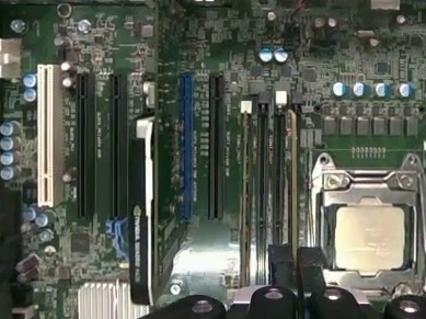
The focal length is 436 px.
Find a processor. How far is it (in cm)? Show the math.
Location: (369, 236)
Edge pixels: (334, 239), (405, 239)
Apparent size = 405 - 334 = 71 px
Actual size ≈ 4.4 cm
Depth = focal length * actual size / apparent size = 436 * 4.4 / 71 = 27.0 cm
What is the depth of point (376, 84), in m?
0.27
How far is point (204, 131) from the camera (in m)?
0.27
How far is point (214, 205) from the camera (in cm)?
27.0
